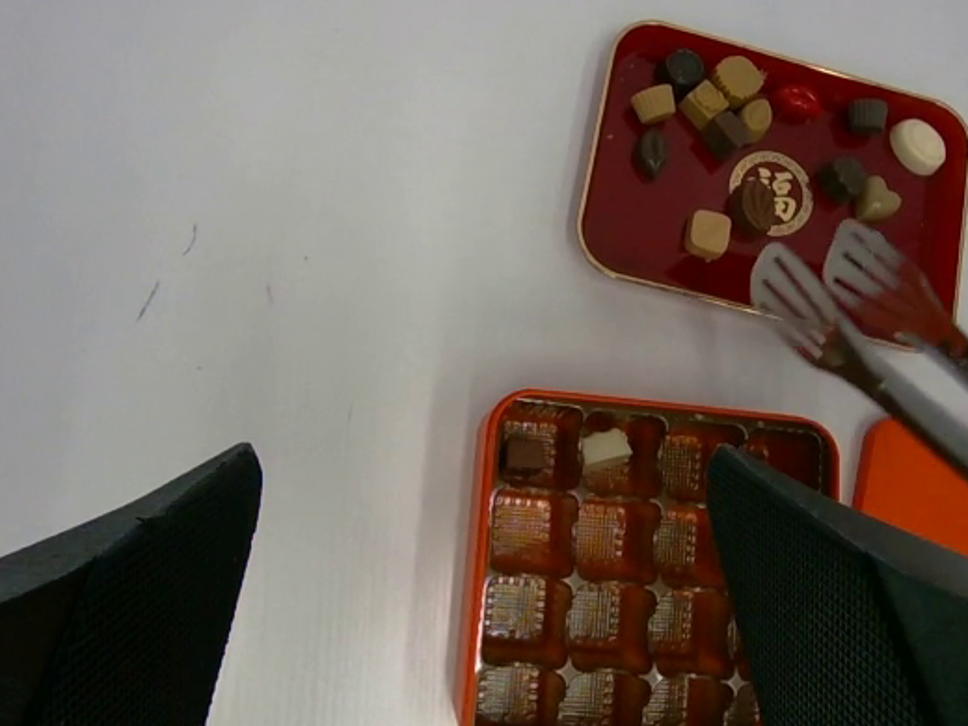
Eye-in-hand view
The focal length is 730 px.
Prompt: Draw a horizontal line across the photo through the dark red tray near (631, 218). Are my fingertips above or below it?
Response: below

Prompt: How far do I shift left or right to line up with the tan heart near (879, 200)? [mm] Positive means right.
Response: 241

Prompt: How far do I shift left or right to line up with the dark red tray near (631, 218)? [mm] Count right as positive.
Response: 85

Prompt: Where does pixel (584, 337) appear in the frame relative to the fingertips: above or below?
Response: above

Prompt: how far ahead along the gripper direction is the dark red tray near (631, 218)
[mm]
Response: 271

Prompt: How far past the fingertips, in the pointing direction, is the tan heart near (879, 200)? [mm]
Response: 288

